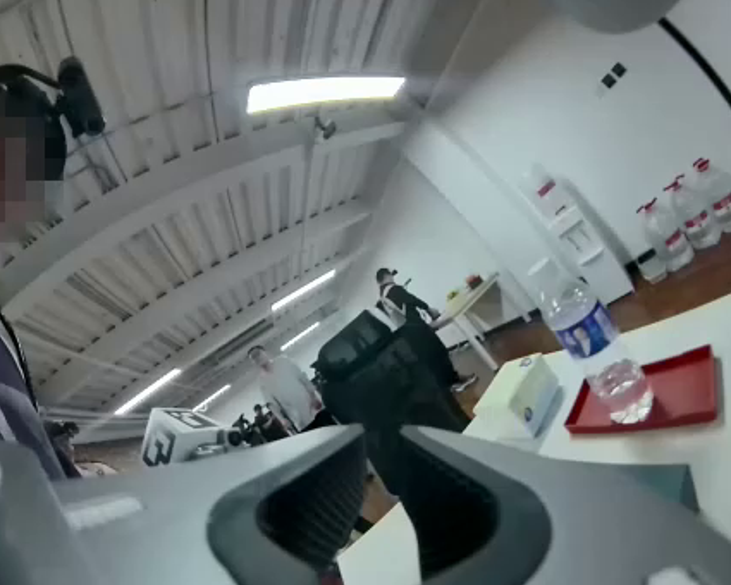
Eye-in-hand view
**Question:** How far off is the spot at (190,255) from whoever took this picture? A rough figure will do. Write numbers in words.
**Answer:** two hundred fifty-four centimetres

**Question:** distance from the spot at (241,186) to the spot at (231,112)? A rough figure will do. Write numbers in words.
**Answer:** eighty-two centimetres

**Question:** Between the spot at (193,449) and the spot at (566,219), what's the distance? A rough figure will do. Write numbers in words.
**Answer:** two hundred forty-two centimetres

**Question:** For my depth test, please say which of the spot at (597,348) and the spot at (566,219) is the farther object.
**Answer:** the spot at (566,219)

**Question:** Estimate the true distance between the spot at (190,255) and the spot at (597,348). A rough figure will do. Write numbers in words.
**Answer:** three hundred twenty centimetres

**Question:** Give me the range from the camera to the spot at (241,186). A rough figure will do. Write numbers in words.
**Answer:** two hundred twenty-four centimetres

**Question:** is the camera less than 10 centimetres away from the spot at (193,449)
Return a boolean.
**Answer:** false

